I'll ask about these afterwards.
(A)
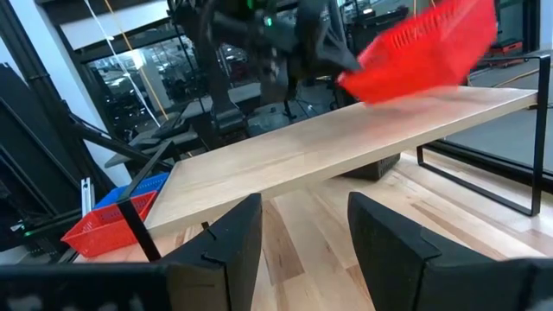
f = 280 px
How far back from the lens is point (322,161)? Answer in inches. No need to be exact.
About 11 inches
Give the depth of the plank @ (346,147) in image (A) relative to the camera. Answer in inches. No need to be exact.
About 11 inches
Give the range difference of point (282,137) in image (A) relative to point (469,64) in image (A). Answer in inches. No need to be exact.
About 4 inches
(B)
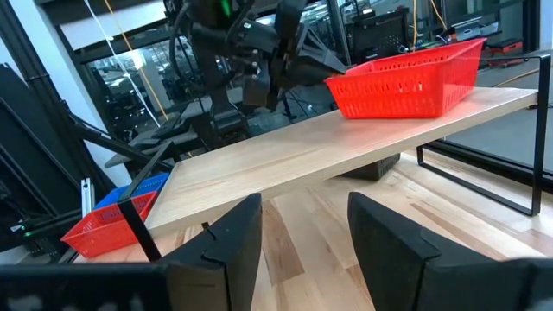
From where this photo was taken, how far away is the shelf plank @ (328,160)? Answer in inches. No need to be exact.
About 11 inches
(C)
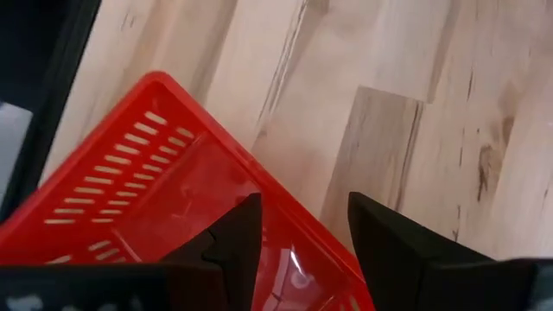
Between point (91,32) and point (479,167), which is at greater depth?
Point (91,32)
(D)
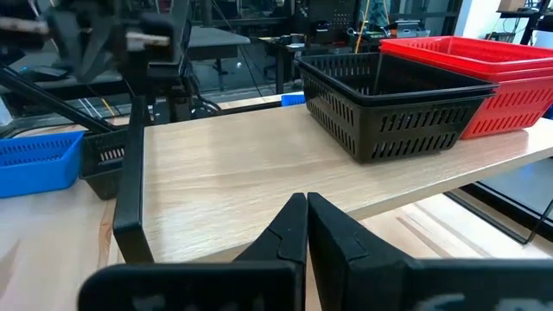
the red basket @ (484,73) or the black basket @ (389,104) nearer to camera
The black basket
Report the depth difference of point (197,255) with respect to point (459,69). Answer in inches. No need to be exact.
About -3 inches
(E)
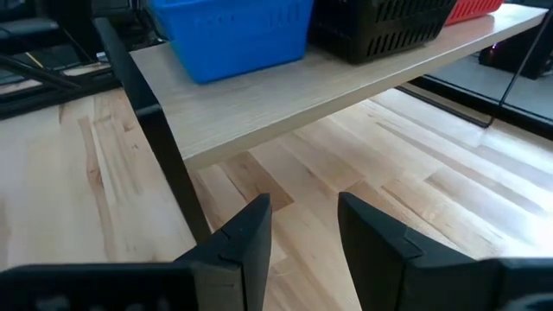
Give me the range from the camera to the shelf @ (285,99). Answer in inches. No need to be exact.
About 7 inches
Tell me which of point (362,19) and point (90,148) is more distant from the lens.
Point (90,148)
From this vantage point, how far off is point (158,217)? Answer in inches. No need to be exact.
About 12 inches
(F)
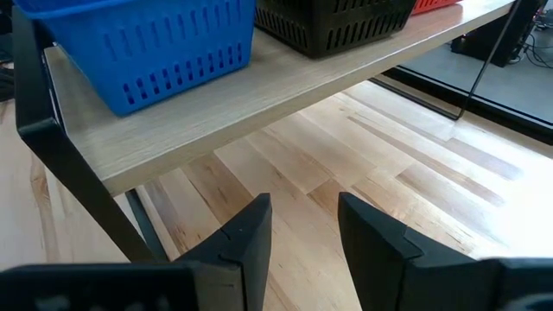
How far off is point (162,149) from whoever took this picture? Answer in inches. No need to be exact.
About 5 inches
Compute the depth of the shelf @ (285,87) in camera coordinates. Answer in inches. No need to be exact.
About 7 inches
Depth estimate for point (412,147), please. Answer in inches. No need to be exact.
About 14 inches
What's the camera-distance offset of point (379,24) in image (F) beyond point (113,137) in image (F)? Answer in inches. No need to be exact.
About 2 inches
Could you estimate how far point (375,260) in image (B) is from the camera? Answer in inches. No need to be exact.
About 3 inches
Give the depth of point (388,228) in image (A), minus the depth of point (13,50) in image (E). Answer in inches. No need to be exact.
-29 inches
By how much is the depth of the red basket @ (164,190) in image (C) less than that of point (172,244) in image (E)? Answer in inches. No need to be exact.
4 inches
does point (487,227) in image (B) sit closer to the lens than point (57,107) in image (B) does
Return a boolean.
True
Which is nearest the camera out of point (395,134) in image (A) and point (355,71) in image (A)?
Point (395,134) in image (A)
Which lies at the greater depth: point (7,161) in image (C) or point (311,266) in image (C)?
Point (7,161) in image (C)
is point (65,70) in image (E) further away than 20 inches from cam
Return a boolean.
True
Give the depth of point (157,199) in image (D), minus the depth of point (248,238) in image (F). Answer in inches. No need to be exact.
5 inches
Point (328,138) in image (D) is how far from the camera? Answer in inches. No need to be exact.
About 10 inches
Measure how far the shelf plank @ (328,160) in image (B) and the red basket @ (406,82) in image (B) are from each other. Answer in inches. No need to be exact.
About 5 inches
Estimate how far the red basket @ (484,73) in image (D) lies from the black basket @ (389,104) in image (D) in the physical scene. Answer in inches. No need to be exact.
About 4 inches
